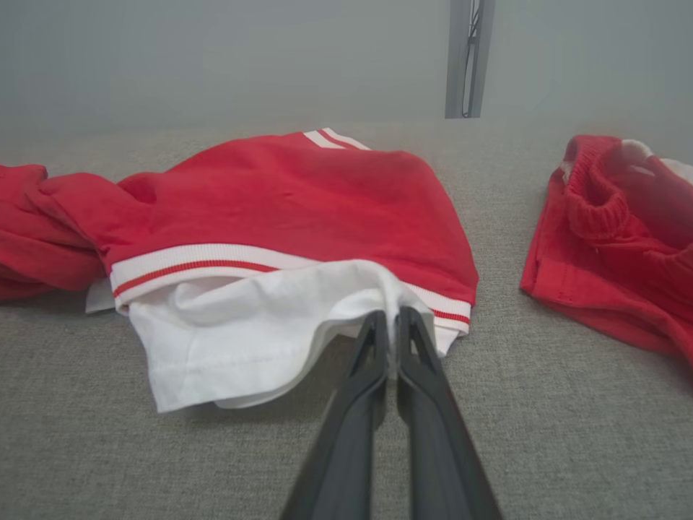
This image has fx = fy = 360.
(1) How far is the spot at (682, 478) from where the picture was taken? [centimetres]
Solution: Around 11.4 centimetres.
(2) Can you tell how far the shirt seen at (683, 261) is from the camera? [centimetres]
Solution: The depth is 13.4 centimetres.
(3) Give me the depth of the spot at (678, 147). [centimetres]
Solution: Looks like 66.5 centimetres.
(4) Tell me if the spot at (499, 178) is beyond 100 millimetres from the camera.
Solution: Yes.
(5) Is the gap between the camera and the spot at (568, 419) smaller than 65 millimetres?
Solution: No.
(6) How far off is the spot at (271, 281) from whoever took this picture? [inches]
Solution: Maybe 5.3 inches.
